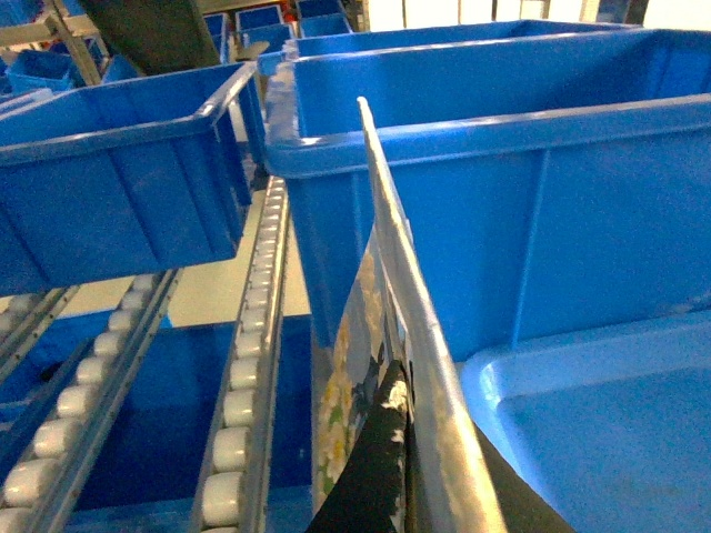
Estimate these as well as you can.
Question: How far off is the conveyor located at (x=250, y=334) from whoever took this picture (inches)? Tell me briefly.
Answer: The conveyor located at (x=250, y=334) sits about 16.3in away.

Question: Please report the distance between the lens and the spot at pixel (x=354, y=481). Report lengths in inches. Tell me briefly.
Answer: Depth: 2.6in.

Question: How far off is the conveyor located at (x=250, y=334) from the spot at pixel (x=354, y=481) (inches)? Tell me briefly.
Answer: It comes to 14.4in.

